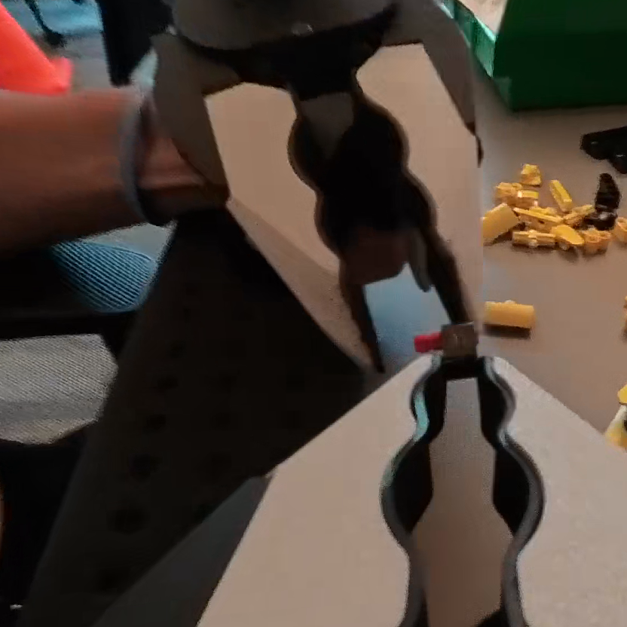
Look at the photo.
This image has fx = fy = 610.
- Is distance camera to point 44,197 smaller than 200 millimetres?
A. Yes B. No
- B. No
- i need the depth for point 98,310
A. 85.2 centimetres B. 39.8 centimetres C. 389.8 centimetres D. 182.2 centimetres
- B. 39.8 centimetres
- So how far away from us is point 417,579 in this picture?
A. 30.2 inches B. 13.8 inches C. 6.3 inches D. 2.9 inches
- D. 2.9 inches
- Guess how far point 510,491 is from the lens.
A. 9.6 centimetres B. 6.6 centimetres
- A. 9.6 centimetres
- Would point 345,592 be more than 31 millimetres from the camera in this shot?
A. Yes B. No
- A. Yes
